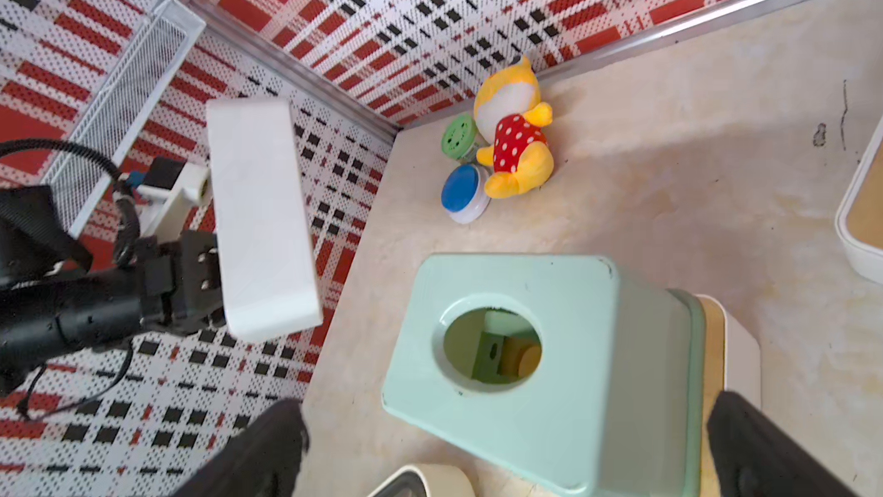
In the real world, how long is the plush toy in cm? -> 16.5
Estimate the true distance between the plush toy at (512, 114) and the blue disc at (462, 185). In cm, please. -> 12.9
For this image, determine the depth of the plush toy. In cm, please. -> 55.8
